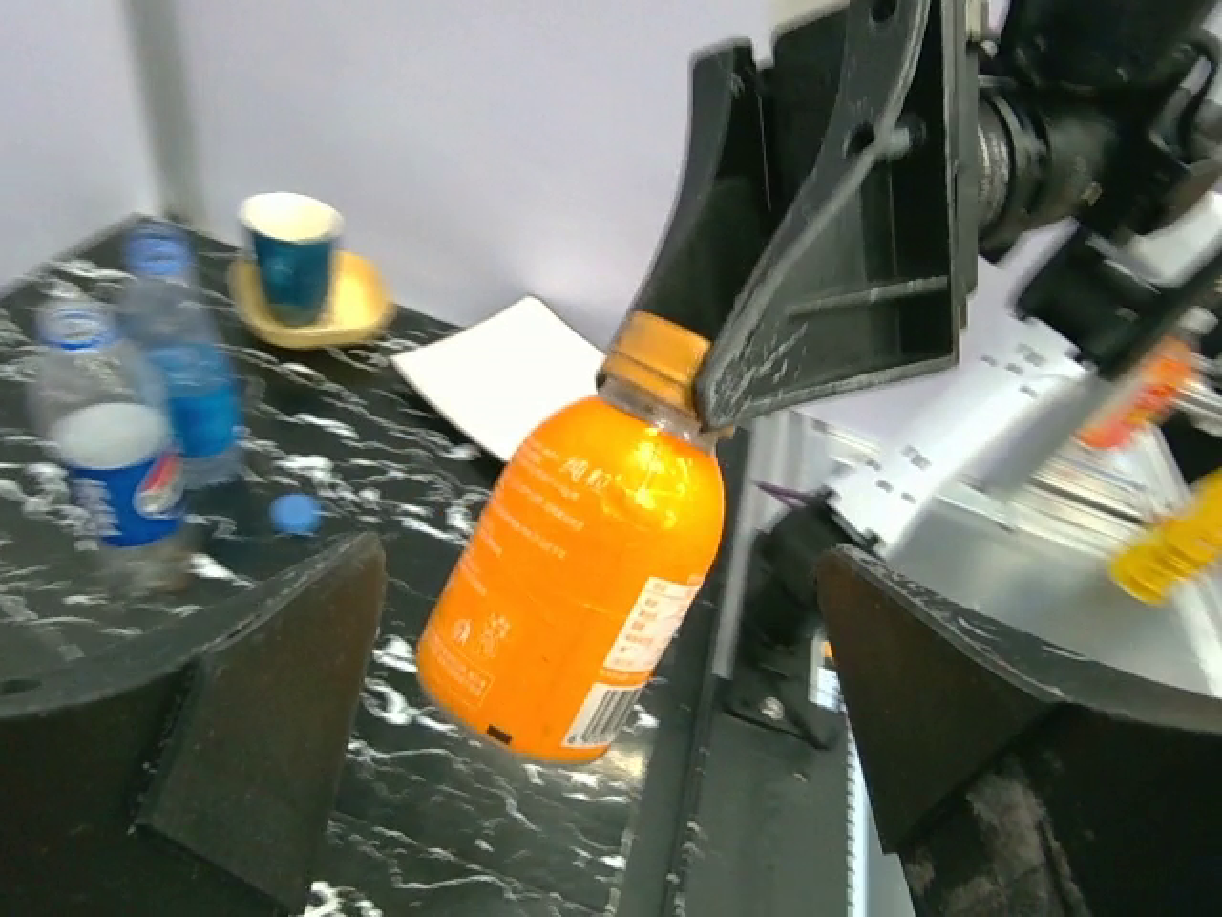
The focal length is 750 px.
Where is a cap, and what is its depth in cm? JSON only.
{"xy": [294, 511], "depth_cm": 60.3}
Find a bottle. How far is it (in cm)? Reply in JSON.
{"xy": [579, 574], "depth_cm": 18.0}
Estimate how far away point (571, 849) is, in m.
0.489
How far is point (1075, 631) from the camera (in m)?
0.752
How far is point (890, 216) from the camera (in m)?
0.201
